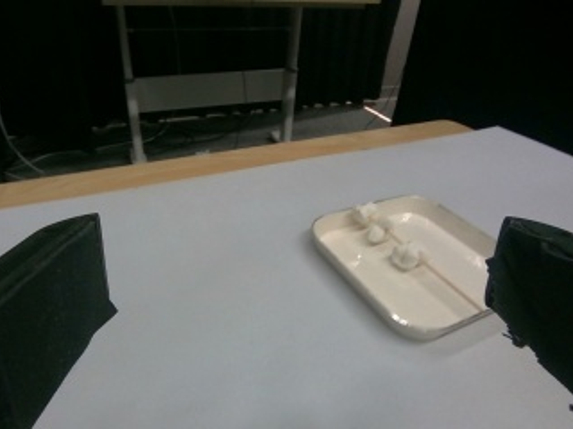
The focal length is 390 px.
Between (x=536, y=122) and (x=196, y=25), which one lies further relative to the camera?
(x=196, y=25)

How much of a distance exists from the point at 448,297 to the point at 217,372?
7.53 inches

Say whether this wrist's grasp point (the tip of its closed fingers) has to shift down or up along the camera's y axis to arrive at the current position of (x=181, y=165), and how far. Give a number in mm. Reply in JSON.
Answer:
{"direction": "up", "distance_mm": 72}

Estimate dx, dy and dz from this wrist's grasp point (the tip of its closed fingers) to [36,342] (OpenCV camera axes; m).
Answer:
(-0.044, 0.015, -0.052)

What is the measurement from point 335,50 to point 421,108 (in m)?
1.219

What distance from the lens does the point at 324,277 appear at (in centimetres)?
32.6

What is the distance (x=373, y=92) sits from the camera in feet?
8.750

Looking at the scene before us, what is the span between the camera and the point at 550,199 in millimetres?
477

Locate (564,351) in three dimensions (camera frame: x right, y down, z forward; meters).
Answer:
(0.049, 0.024, 0.072)

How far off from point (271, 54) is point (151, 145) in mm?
743

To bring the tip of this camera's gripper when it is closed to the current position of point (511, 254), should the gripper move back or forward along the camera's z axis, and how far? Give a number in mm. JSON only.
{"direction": "back", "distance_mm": 30}

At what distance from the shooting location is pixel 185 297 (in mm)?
291

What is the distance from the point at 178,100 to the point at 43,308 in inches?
71.33

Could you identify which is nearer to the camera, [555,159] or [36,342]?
[36,342]

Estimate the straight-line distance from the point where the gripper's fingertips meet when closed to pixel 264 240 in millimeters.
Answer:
248

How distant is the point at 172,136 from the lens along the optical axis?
6.474 feet

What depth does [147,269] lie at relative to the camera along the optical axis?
1.025ft

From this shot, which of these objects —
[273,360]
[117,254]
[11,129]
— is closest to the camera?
[273,360]

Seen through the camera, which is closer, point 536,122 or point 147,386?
point 147,386

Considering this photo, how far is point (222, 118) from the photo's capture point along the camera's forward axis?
221.8 cm

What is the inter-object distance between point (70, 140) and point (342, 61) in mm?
1647

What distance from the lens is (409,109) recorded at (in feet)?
4.626

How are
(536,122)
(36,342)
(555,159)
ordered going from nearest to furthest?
(36,342) → (555,159) → (536,122)

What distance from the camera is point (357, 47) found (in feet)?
7.939

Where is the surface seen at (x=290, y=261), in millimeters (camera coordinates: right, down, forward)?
(3, 41, 339)

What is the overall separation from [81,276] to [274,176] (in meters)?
0.397

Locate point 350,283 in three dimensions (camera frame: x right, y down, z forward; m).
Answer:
(0.050, 0.055, 0.312)
